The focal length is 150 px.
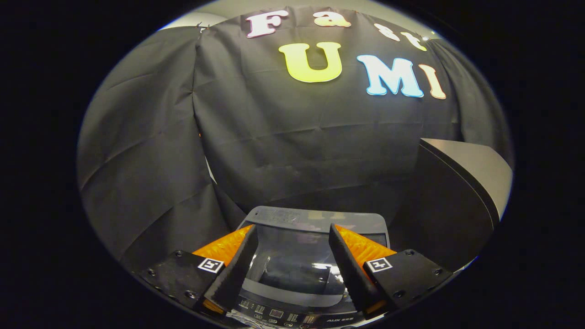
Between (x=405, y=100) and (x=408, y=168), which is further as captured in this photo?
(x=408, y=168)

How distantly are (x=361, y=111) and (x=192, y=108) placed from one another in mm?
853

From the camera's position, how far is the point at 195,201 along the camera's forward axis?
1.886 feet

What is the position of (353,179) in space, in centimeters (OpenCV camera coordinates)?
(31.8, 5.6, 80.1)

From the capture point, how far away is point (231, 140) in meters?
0.681

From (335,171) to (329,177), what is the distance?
4.9 centimetres

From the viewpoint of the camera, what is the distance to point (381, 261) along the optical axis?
0.210 feet

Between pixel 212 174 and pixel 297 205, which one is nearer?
pixel 212 174

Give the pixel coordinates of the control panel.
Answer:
[279,314]

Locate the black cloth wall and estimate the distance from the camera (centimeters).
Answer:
(297,151), 76.5 centimeters

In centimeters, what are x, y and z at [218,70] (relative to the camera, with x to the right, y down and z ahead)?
(-40.6, -59.3, 51.8)

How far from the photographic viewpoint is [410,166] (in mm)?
715

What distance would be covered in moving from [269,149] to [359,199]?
0.624 m

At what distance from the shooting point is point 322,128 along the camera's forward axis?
0.719m

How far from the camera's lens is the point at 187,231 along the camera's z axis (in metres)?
0.505

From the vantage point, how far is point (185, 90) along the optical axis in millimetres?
480

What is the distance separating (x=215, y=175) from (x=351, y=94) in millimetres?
861

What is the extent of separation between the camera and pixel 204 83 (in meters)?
0.526

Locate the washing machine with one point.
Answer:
[315, 218]

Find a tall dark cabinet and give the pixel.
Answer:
(457, 196)
